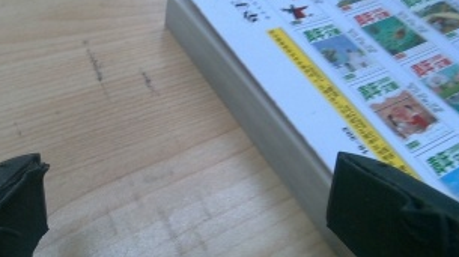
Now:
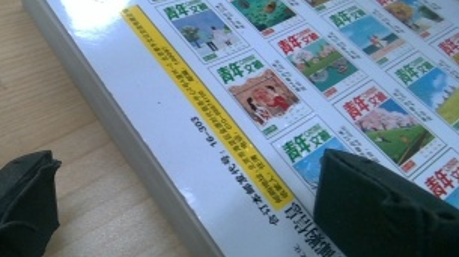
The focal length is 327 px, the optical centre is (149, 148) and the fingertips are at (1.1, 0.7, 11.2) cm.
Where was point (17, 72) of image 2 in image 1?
[167, 81]
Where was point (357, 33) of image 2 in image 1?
out of view
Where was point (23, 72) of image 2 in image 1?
[172, 82]
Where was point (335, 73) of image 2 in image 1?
out of view
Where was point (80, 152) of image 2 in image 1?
[228, 153]
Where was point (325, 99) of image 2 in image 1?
out of view
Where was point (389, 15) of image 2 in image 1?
out of view
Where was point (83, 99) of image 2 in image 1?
[226, 108]
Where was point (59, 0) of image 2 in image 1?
[215, 20]
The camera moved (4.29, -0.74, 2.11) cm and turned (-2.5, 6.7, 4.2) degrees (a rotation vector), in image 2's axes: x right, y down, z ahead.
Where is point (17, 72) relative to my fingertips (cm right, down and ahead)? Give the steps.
Same point in image 1: (167, 81)
Lens distortion: small
Without the rotation = (167, 81) rotated by (2.5, -6.7, -4.2) degrees = (123, 66)
Disparity in x = 123 − 17 = 106 px
Pixels from centre = 123 − 149 = -26 px
Depth = (focal length × move right − pixels from centre × move ahead) ÷ disparity = (327 × 4.29 − (-26) × 2.11) ÷ 106 = (1402.83 − (-54.86)) ÷ 106 = 1457.69 ÷ 106 = 13.8 cm
Right of the camera = (x − centre x) × depth ÷ focal length = (17 − 149) × 13.8 ÷ 327 = -5.6 cm
Down from the camera = (y − centre y) × depth ÷ focal length = (72 − 148) × 13.8 ÷ 327 = -3.2 cm
From the fingertips = (right, down, depth) − fingertips = (-5.6, -3.2, 13.8) − (1.1, 0.7, 11.2) = (-6.7, -3.9, 2.6) cm
Between the fingers? no
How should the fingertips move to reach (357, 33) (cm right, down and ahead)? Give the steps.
Same point in image 1: out of view, so can't triangulate
Depth ≈ 14.1 cm
Right of the camera = (x − centre x) × depth ÷ focal length = (357 − 149) × 14.1 ÷ 327 = 9.0 cm
Down from the camera = (y − centre y) × depth ÷ focal length = (33 − 148) × 14.1 ÷ 327 = -5.0 cm
From the fingertips = (right, down, depth) − fingertips = (9.0, -5.0, 14.1) − (1.1, 0.7, 11.2) = (7.9, -5.7, 2.9) cm
Between the fingers? no
